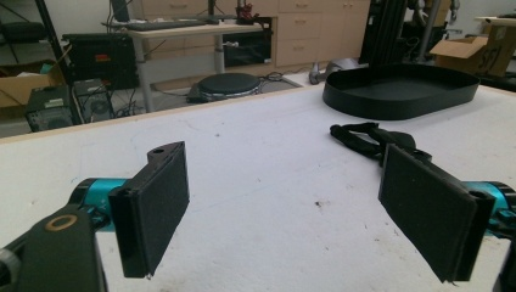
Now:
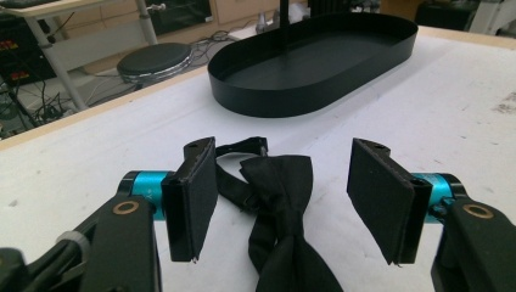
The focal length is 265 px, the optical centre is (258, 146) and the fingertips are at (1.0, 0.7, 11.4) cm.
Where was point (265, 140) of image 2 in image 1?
[376, 125]
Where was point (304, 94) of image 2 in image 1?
[397, 106]
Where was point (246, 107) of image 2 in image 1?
[353, 110]
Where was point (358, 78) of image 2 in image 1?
[432, 105]
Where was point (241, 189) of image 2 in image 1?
[372, 147]
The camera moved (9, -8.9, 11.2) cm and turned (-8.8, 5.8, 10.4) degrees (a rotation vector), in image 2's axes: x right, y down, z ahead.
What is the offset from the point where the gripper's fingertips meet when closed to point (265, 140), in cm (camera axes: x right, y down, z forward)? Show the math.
Match in image 1: (376, 125)
Lens distortion: small
With the camera's turn undone = (376, 125) rotated by (8.8, -5.8, -10.4) degrees = (339, 66)
Shift in x = 339 − 265 = 74 px
Pixels from centre = 339 − 258 = 81 px
Depth = (focal length × move right − pixels from centre × move ahead) ÷ shift = (265 × 9 − 81 × 11.2) ÷ 74 = (2385 − 907.2) ÷ 74 = 1477.8 ÷ 74 = 20.0 cm
Right of the camera = (x − centre x) × depth ÷ focal length = (265 − 258) × 20.0 ÷ 265 = 0.5 cm
Down from the camera = (y − centre y) × depth ÷ focal length = (140 − 146) × 20.0 ÷ 265 = -0.5 cm
Offset = (right, down, depth) − fingertips = (0.5, -0.5, 20.0) − (1.0, 0.7, 11.4) = (-0.5, -1.2, 8.6) cm
If I closed now, would that point be between the fingertips? no
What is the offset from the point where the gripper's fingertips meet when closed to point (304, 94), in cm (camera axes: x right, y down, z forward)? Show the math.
Match in image 1: (397, 106)
Lens distortion: small
With the camera's turn undone = (397, 106) rotated by (8.8, -5.8, -10.4) degrees = (357, 44)
Shift in x = 357 − 304 = 53 px
Pixels from centre = 357 − 258 = 99 px
Depth = (focal length × move right − pixels from centre × move ahead) ÷ shift = (265 × 9 − 99 × 11.2) ÷ 53 = (2385 − 1108.8) ÷ 53 = 1276.2 ÷ 53 = 24.1 cm
Right of the camera = (x − centre x) × depth ÷ focal length = (304 − 258) × 24.1 ÷ 265 = 4.2 cm
Down from the camera = (y − centre y) × depth ÷ focal length = (94 − 146) × 24.1 ÷ 265 = -4.7 cm
Offset = (right, down, depth) − fingertips = (4.2, -4.7, 24.1) − (1.0, 0.7, 11.4) = (3.2, -5.4, 12.7) cm
If I closed now, would that point be between the fingertips? no
